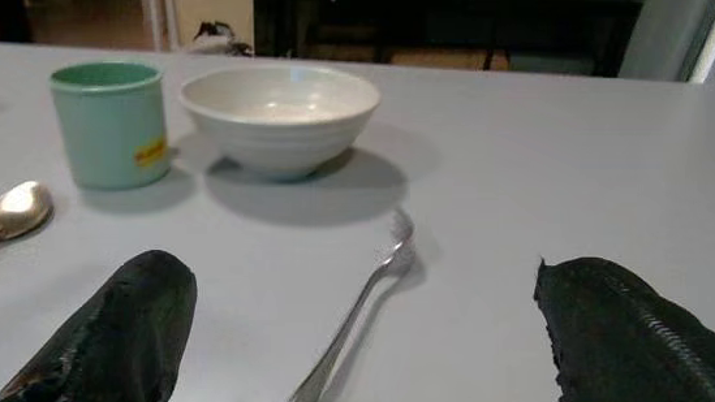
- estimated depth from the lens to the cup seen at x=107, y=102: 34.8 centimetres.
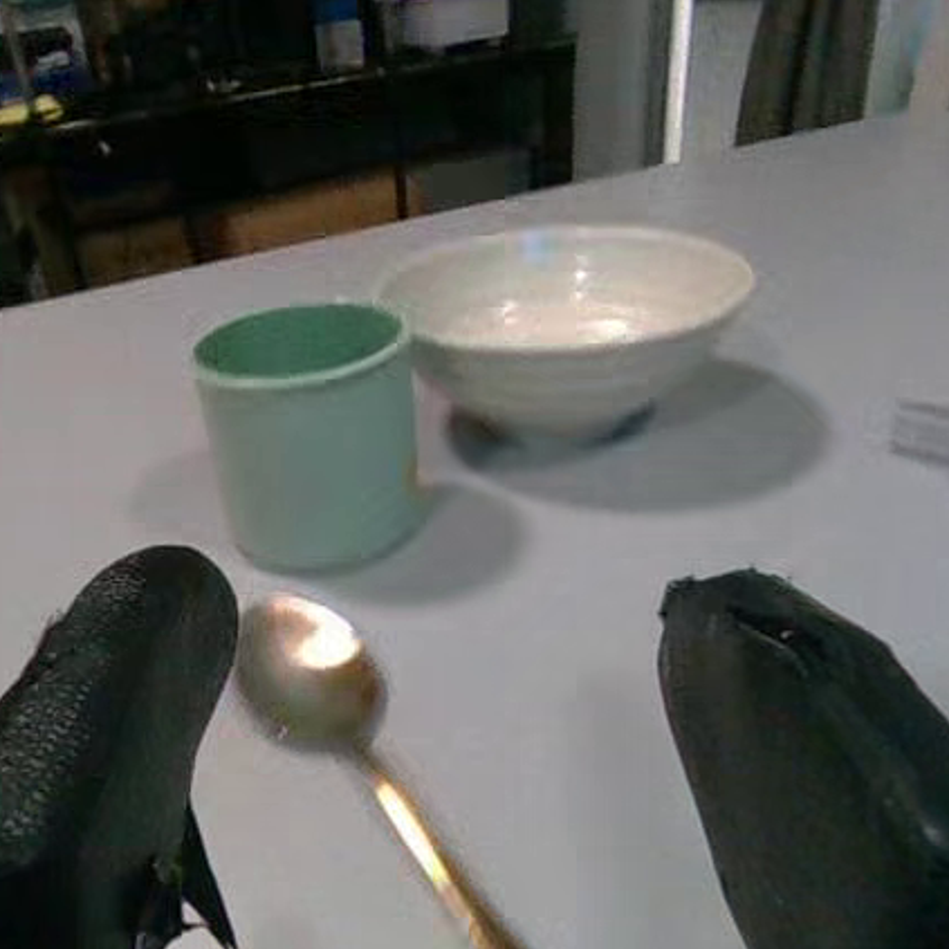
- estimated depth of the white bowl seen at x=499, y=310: 44.9 centimetres.
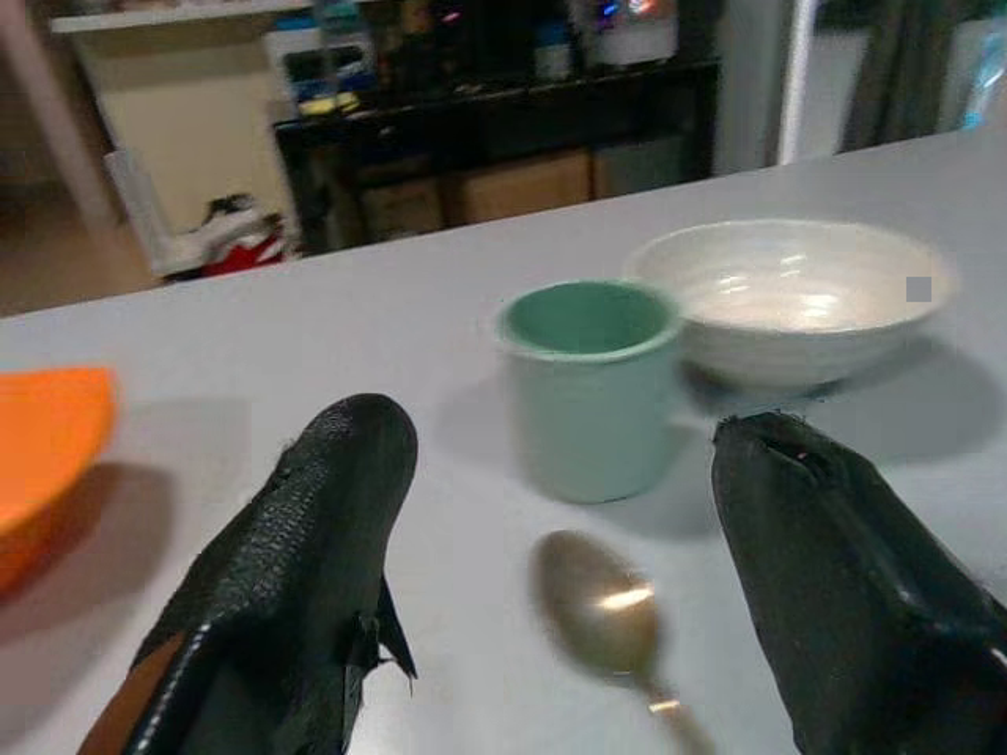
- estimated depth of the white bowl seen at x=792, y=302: 38.8 centimetres.
